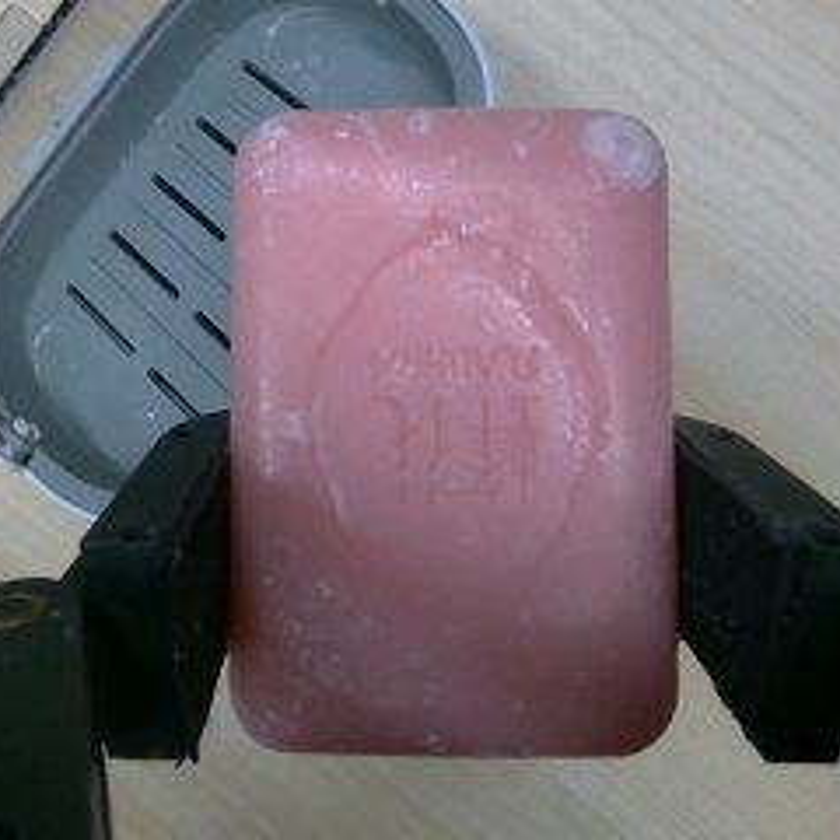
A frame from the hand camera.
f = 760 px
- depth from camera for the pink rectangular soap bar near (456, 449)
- 8.2 cm
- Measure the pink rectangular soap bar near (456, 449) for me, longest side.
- 7.1 cm
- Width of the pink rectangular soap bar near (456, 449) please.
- 4.8 cm
